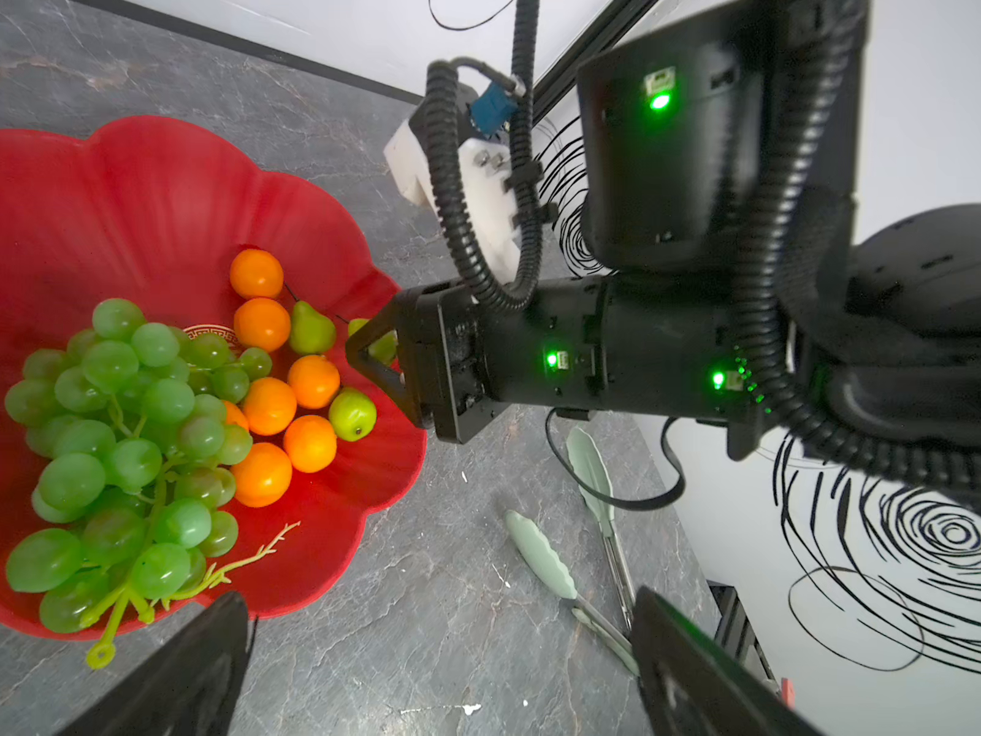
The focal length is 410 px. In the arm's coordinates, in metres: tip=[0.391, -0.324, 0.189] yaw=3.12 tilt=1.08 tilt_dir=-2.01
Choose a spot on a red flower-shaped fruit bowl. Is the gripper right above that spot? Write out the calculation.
Red flower-shaped fruit bowl: pixel (47, 210)
Spot straight below the gripper: (261, 607)
Error right in the picture ≈ -0.126 m
Error up in the picture ≈ 0.159 m
Picture right, in the arm's axes = (cos(yaw), sin(yaw)) = (cos(3.12), sin(3.12)) = (-1.000, 0.022)
Picture up, in the arm's axes = (-sin(yaw), cos(yaw)) = (-0.022, -1.000)
Move = error right × picture right + error up × picture up = -0.126 × (-1.000, 0.022) + 0.159 × (-0.022, -1.000) = (0.123, -0.162) m
Target = tip + move = (0.391, -0.324) + (0.123, -0.162) = (0.514, -0.486) m
Length of the move = √(0.123² + (-0.162)²) = 0.203 m
Lined up (within 0.02 m)? 0.203 ≥ 0.02, so no
